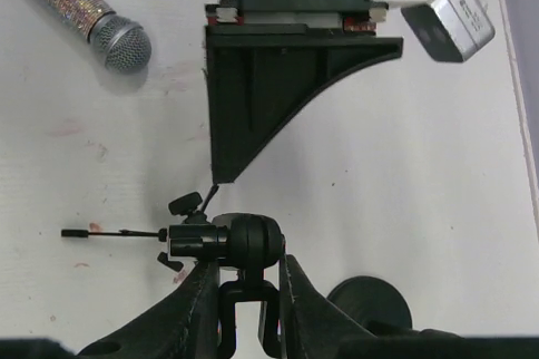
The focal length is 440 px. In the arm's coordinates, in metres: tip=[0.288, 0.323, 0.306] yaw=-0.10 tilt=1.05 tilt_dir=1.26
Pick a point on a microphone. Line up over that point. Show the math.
Microphone: at (118, 39)
Spot straight below the gripper: (251, 264)
Gap right in the picture ≈ -0.048 m
Gap up in the picture ≈ 0.201 m
Picture right, in the arm's axes = (cos(yaw), sin(yaw)) = (cos(-0.10), sin(-0.10)) = (0.995, -0.100)
Picture up, in the arm's axes = (-sin(yaw), cos(yaw)) = (0.100, 0.995)
Move = gap right · picture right + gap up · picture up = -0.048 · (0.995, -0.100) + 0.201 · (0.100, 0.995) = (-0.028, 0.205) m
Target = tip + move = (0.288, 0.323) + (-0.028, 0.205) = (0.260, 0.528) m
Length of the move = √((-0.028)² + 0.205²) = 0.207 m
Lined up already (within 0.02 m)? 0.207 ≥ 0.02, so no
